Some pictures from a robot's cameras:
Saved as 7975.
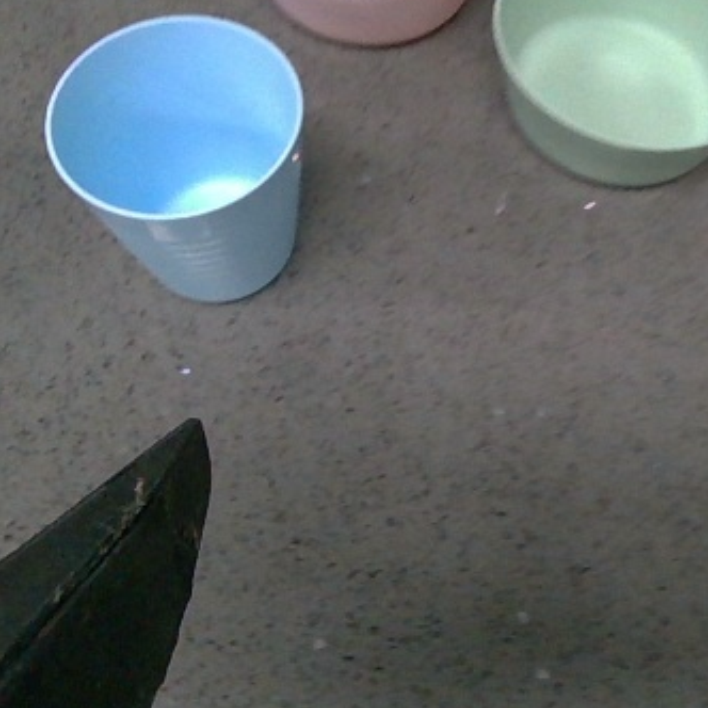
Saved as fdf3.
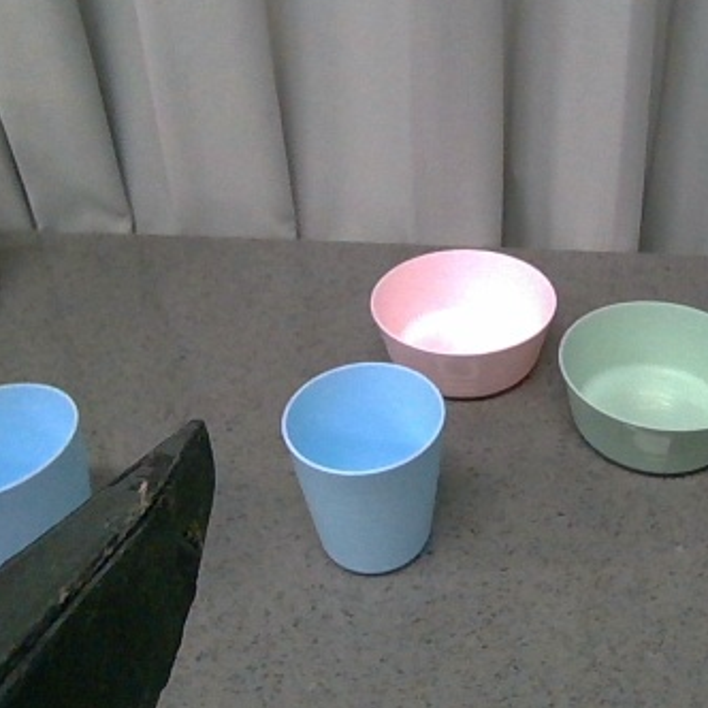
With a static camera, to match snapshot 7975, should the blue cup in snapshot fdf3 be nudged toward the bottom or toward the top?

toward the top

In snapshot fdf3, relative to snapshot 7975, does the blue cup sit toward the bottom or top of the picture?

bottom

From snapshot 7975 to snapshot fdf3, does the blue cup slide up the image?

no

